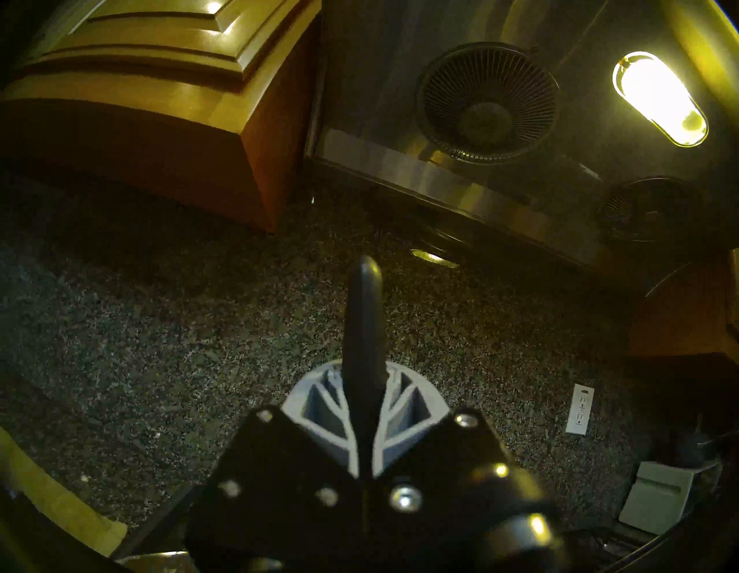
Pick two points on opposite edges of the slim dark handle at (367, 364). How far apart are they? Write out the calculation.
Real size ~ 1.6 cm
Edges: (342, 366), (386, 364)
Size in the image = sqrt((386 - 342)**2 + (366 - 364)**2) = 44 px
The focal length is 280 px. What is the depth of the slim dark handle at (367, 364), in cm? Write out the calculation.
Depth = focal length * real size / size in the image = 280 * 1.6 / 44 = 10.2 cm
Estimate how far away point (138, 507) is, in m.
0.362
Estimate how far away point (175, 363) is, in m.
0.456
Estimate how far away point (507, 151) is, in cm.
43.6
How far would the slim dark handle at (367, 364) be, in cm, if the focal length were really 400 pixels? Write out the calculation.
Depth = focal length * real size / size in the image = 400 * 1.6 / 44 = 14.5 cm
